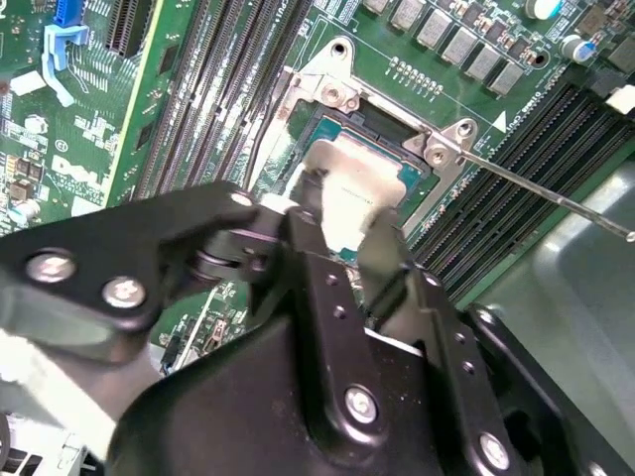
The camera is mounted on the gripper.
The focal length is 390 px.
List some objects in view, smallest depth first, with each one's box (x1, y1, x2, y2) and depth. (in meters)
1. blue plastic clip: [42, 25, 89, 107], 0.125 m
2. black expansion slot: [105, 0, 153, 58], 0.126 m
3. cylindrical capacitor: [561, 35, 596, 63], 0.126 m
4. black expansion slot: [134, 0, 235, 198], 0.131 m
5. black expansion slot: [186, 0, 279, 186], 0.135 m
6. black expansion slot: [214, 0, 313, 179], 0.146 m
7. black expansion slot: [413, 66, 635, 301], 0.146 m
8. green motherboard: [0, 0, 635, 354], 0.151 m
9. black expansion slot: [158, 0, 259, 193], 0.157 m
10. cylindrical capacitor: [8, 199, 41, 226], 0.175 m

